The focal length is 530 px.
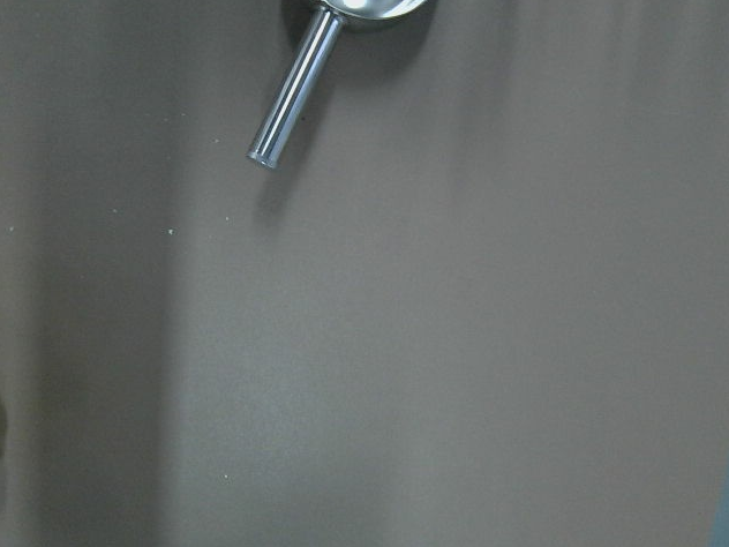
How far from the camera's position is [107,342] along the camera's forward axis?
1.167 feet

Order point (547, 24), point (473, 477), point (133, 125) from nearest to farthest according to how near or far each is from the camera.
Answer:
1. point (133, 125)
2. point (547, 24)
3. point (473, 477)

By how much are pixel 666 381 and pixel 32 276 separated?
0.459m

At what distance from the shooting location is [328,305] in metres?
0.370

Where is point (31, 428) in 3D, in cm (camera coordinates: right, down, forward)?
(-22.3, 10.4, 35.8)

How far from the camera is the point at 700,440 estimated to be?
0.422 m

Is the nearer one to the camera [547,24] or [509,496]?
[547,24]

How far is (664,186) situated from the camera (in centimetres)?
38.7

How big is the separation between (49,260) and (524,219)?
0.320m

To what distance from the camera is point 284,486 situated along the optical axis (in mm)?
386

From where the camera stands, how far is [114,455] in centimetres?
36.8

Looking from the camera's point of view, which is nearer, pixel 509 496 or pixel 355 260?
pixel 355 260

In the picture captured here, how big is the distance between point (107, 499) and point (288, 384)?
148 mm

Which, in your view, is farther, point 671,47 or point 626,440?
point 626,440

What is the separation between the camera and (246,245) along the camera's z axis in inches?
14.06

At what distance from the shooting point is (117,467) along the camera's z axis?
1.211 ft

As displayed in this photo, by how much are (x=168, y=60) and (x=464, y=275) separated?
240mm

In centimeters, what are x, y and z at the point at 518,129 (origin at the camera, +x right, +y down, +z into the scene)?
(10.6, -9.9, 36.8)

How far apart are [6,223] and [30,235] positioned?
0.053ft

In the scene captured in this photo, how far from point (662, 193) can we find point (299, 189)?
0.862 ft

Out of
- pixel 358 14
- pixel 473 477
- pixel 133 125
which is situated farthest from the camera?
pixel 473 477

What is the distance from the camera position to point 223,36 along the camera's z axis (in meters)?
0.336

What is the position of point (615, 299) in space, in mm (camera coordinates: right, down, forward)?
(186, 19, 396)
